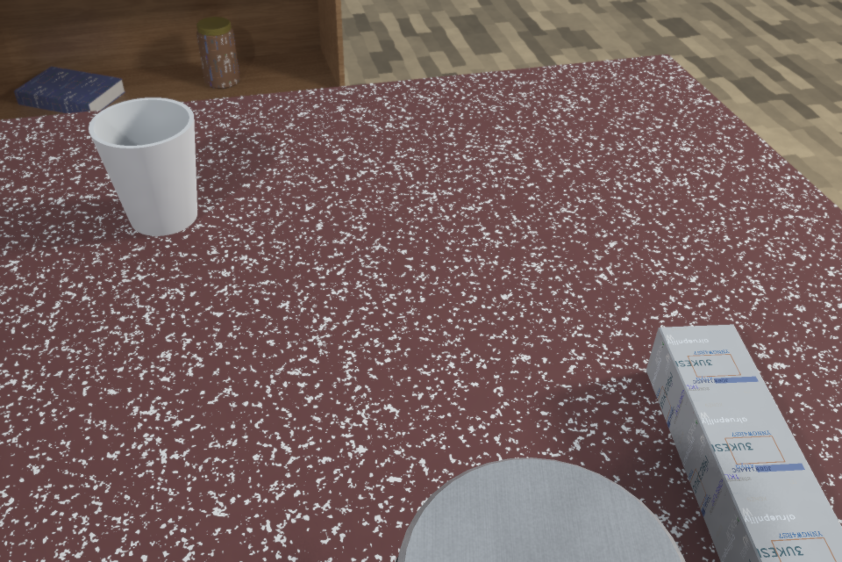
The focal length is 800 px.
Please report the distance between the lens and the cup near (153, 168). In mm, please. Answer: 518
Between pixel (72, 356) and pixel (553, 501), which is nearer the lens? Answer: pixel (553, 501)
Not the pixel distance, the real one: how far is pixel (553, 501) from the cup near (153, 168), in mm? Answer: 388
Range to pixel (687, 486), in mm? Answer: 409
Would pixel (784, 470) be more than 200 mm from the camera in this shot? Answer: yes
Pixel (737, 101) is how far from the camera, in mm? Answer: 2385
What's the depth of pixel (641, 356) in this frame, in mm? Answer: 478
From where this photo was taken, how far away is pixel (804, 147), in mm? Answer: 2189
